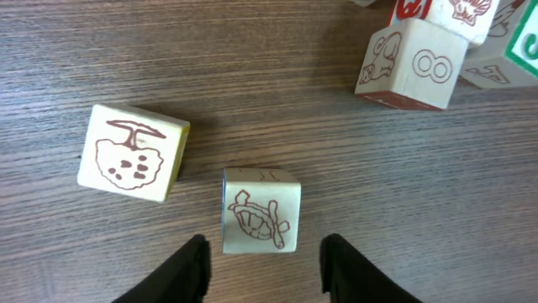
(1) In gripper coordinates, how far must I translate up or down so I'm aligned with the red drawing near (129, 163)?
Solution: up 0.026 m
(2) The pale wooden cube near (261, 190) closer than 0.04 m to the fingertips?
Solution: yes
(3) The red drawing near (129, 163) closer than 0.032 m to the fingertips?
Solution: no
